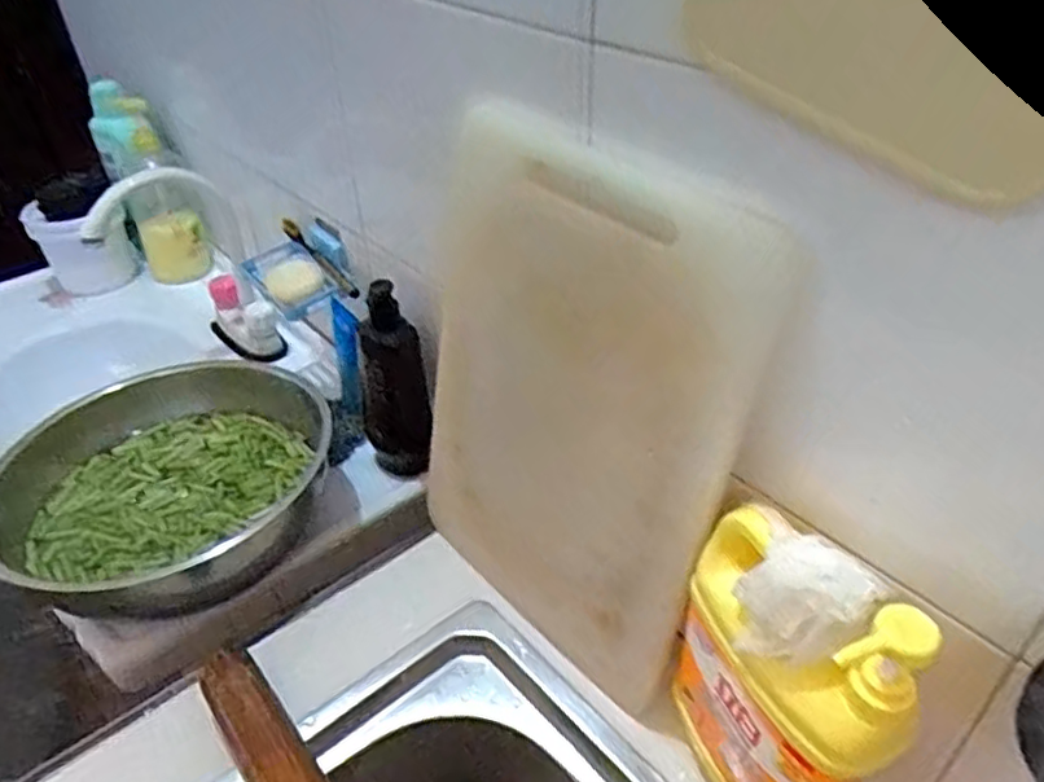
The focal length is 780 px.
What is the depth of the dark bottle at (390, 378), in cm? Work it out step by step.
Endpoints: (388, 279), (402, 478)
True span ~ 20.2 cm
Span in the image = sqrt((402 - 388)**2 + (478 - 279)**2) = 199 px
Depth = focal length * true span / span in the image = 780 * 20.2 / 199 = 79.2 cm
